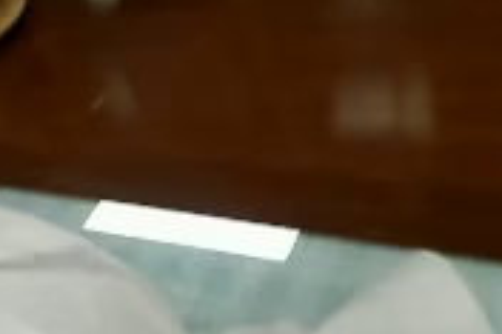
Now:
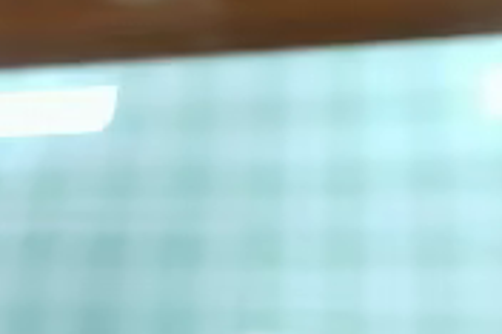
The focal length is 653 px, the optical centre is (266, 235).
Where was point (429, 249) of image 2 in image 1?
out of view
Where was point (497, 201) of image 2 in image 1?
out of view
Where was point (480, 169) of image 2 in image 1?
out of view
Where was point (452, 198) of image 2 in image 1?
out of view
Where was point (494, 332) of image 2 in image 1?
out of view
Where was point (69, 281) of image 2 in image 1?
out of view
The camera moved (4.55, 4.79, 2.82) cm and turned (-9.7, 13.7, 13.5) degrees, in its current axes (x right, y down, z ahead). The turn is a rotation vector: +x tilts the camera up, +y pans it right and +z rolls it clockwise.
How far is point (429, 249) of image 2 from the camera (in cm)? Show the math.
Same point in image 1: out of view, so can't triangulate
Depth ≈ 60.4 cm
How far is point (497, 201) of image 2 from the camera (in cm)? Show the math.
Same point in image 1: out of view, so can't triangulate
Depth ≈ 60.9 cm
